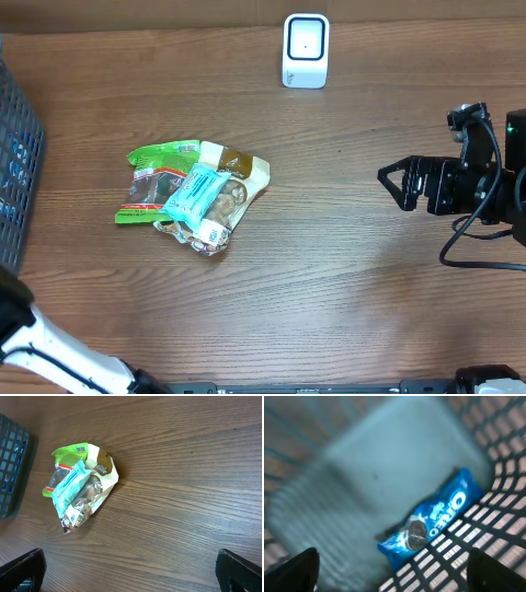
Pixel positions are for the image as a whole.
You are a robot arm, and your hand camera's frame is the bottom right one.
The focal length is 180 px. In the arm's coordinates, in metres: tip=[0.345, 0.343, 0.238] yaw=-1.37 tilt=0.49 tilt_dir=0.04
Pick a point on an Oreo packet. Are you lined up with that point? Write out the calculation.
Oreo packet: at (433, 524)
Where the gripper would land: (379, 516)
Offset right in the picture ≈ 0.085 m
Offset up in the picture ≈ -0.008 m
Picture right, in the arm's axes = (cos(yaw), sin(yaw)) = (cos(-1.37), sin(-1.37)) = (0.199, -0.980)
Picture up, in the arm's axes = (-sin(yaw), cos(yaw)) = (0.980, 0.199)
Move = offset right × picture right + offset up × picture up = 0.085 × (0.199, -0.980) + (-0.008) × (0.980, 0.199) = (0.009, -0.085) m
Goal = tip + move = (0.345, 0.343) + (0.009, -0.085) = (0.354, 0.258) m
Length of the move = √(0.009² + (-0.085)²) = 0.085 m
Lined up (within 0.02 m)? 0.085 ≥ 0.02, so no
